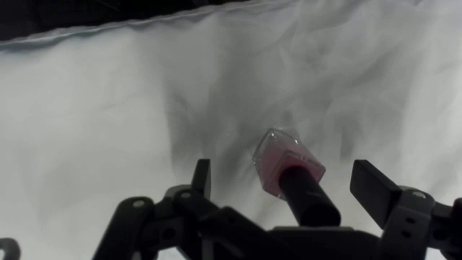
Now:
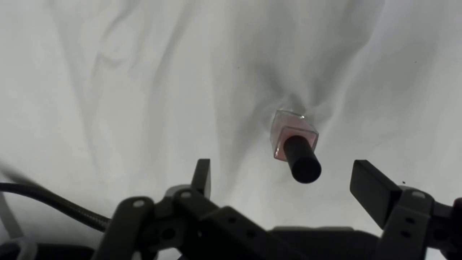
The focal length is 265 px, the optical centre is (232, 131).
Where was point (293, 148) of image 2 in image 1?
moved
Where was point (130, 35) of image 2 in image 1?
hidden
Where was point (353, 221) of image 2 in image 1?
out of view
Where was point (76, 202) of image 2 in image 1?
out of view
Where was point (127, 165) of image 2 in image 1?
out of view
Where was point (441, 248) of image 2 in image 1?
on the gripper
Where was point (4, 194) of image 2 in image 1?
out of view
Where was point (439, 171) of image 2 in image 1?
out of view
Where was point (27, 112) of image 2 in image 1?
out of view
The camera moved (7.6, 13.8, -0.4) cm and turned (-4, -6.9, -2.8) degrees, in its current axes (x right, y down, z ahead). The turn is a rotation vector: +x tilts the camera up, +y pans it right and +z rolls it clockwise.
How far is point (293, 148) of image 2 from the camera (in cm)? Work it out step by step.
In image 1: it moved, so can't triangulate
Estimated depth: about 17.2 cm
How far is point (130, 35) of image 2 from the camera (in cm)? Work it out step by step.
In image 1: hidden, so can't triangulate
Estimated depth: about 21.0 cm
